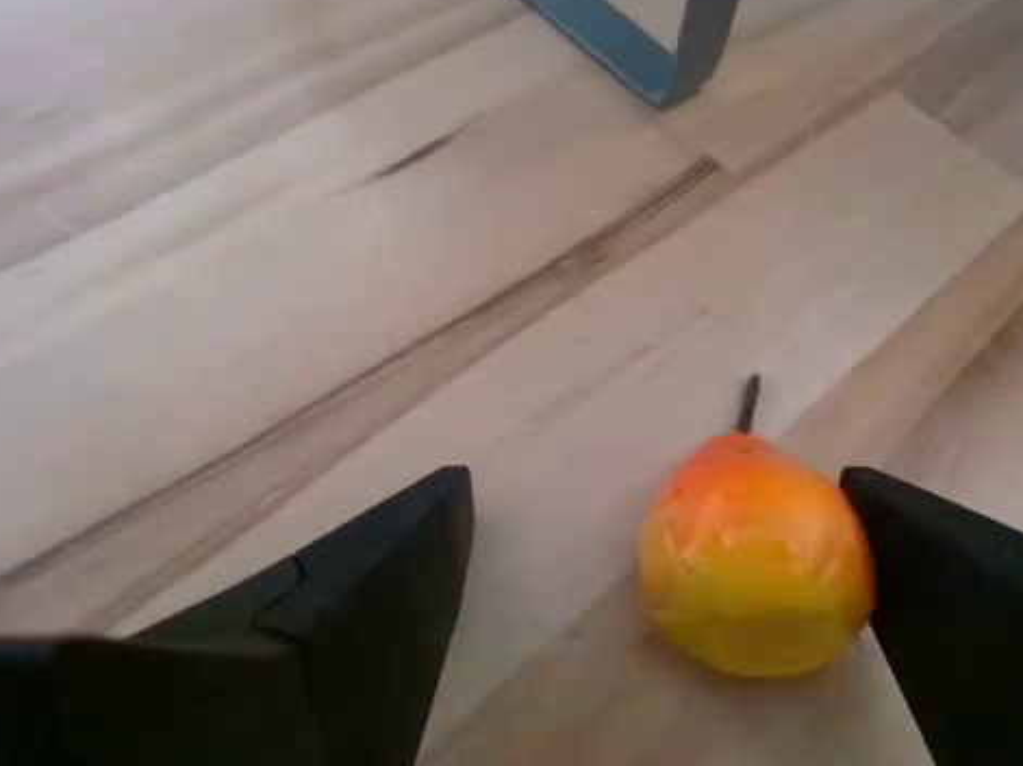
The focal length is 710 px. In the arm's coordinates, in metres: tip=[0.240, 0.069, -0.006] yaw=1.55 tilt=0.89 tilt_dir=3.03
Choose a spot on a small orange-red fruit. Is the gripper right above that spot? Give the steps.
Small orange-red fruit: pixel (756, 554)
Where the gripper would land: (661, 505)
Gap right in the image ≈ 0.008 m
Gap up in the image ≈ -0.013 m
Image right, in the arm's axes = (cos(yaw), sin(yaw)) = (cos(1.55), sin(1.55)) = (0.021, 1.000)
Image up, in the arm's axes = (-sin(yaw), cos(yaw)) = (-1.000, 0.021)
Move = gap right · image right + gap up · image up = 0.008 · (0.021, 1.000) + (-0.013) · (-1.000, 0.021) = (0.013, 0.008) m
New position = tip + move = (0.240, 0.069) + (0.013, 0.008) = (0.253, 0.077) m
Distance to move = √(0.013² + 0.008²) = 0.015 m
Lined up (within 0.02 m)? 0.015 < 0.02, so yes
